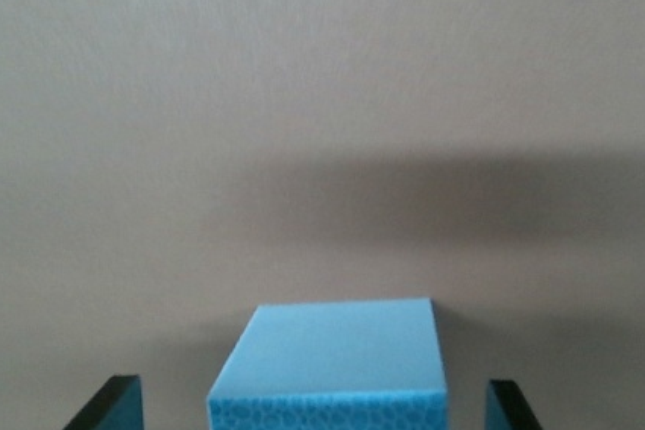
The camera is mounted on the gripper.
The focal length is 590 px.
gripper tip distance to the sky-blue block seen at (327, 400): 2.6 centimeters
